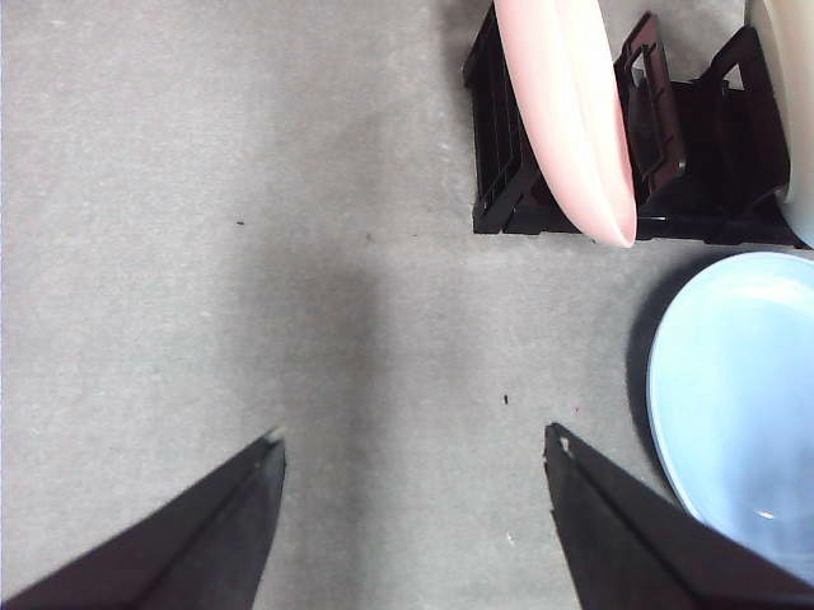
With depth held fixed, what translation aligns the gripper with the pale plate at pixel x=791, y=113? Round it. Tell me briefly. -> Shift it 18 cm right and 6 cm up.
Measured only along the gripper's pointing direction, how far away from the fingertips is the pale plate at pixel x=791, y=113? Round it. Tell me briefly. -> Close to 20 cm.
